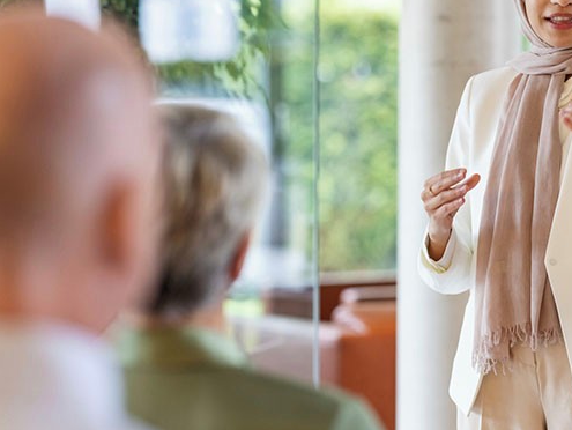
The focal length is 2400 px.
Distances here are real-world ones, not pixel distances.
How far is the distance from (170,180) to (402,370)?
14.0 ft

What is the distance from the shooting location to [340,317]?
28.0 feet

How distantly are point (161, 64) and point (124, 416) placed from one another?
11.2ft

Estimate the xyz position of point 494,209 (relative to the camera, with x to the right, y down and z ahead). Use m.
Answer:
(0.41, -0.01, 4.71)

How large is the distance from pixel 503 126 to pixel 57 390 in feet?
11.3

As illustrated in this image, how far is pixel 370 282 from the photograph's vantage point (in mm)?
11358

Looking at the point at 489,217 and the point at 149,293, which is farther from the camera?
the point at 489,217

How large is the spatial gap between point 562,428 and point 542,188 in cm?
46

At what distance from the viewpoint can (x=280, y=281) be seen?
6.24 metres

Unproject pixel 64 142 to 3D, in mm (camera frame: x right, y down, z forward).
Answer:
(-132, -43, 1431)

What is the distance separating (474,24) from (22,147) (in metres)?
5.02

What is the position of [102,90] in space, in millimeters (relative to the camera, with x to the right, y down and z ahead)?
(-112, -76, 1471)

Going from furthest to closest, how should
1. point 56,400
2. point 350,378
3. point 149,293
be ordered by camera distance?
point 350,378, point 149,293, point 56,400

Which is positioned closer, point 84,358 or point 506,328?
point 84,358

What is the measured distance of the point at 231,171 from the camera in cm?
245

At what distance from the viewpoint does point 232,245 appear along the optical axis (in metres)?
2.46

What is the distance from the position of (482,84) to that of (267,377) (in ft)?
8.77

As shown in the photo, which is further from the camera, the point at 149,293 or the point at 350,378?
the point at 350,378

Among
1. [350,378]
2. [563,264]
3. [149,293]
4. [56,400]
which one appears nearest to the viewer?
[56,400]

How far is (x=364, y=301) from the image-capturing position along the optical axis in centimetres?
927

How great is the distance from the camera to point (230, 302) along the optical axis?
19.6 ft

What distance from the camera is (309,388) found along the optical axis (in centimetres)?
236

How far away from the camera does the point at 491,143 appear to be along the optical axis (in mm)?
4829
